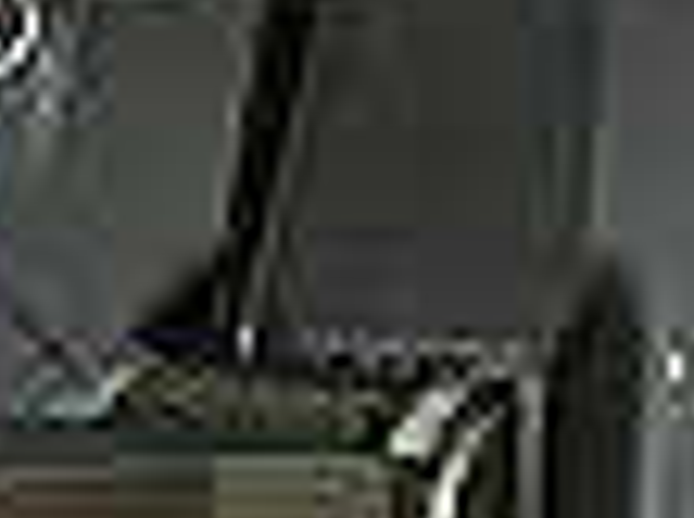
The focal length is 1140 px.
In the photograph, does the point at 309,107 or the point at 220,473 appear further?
the point at 309,107

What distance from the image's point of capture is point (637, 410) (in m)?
0.441

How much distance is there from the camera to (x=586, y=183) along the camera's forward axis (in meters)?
0.513

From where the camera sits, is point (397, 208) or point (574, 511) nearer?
point (574, 511)

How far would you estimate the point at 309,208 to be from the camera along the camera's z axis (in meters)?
0.600

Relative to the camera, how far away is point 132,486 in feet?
1.059

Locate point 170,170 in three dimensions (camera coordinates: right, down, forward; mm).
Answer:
(-87, -44, 613)

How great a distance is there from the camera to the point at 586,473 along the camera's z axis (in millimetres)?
435

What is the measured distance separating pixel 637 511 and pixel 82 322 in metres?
0.317

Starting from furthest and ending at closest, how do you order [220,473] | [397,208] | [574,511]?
1. [397,208]
2. [574,511]
3. [220,473]

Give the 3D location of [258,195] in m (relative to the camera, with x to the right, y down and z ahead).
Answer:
(-0.042, -0.031, 0.598)

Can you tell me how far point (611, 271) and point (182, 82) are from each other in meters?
0.268

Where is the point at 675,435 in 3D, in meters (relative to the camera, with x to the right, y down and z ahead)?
(0.128, 0.069, 0.431)

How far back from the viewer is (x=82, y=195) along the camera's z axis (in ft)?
2.113

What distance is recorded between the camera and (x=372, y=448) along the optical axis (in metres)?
0.406

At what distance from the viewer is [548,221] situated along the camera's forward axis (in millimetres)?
518

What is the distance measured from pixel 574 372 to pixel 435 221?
0.456 feet

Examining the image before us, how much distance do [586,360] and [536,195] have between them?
0.108 m

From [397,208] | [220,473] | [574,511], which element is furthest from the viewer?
[397,208]

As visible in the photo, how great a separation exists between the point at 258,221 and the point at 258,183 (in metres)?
0.019

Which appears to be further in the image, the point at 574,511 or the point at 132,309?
the point at 132,309

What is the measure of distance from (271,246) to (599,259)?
0.637 ft

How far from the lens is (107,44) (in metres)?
0.660
